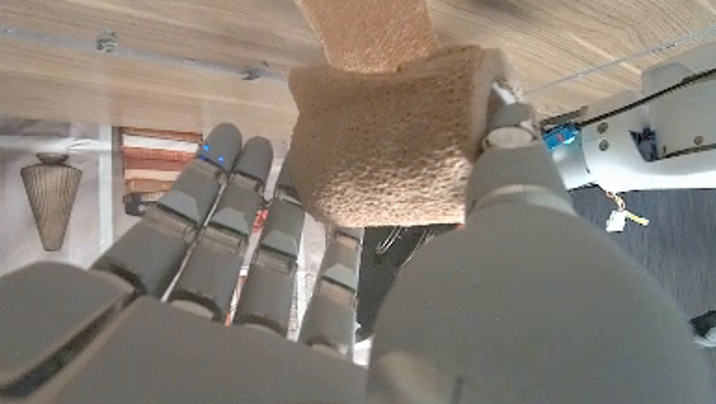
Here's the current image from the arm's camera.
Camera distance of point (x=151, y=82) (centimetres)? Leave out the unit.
49.7

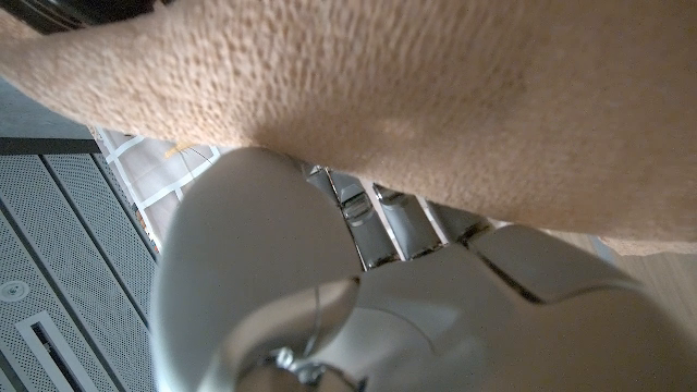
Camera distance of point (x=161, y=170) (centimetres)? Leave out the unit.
67.6

